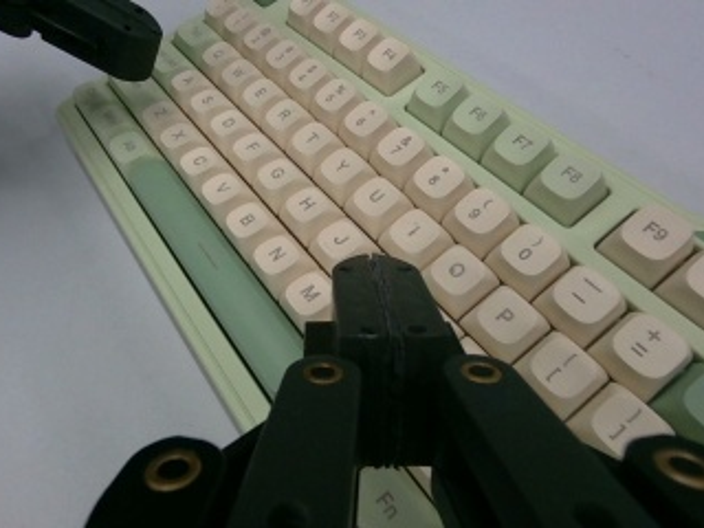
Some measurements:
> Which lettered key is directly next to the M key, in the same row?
The N key is next to the M key.
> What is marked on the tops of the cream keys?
Dark letters, numbers and symbols
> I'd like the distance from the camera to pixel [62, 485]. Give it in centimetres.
15.2 centimetres
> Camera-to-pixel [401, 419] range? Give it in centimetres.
7.5 centimetres
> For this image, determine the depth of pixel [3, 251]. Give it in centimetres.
20.8 centimetres
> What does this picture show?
A closed black robot gripper is held over a green and cream computer keyboard on a pale surface, with another black gripper-like part at the upper left.
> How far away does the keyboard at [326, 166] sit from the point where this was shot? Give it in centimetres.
17.1 centimetres
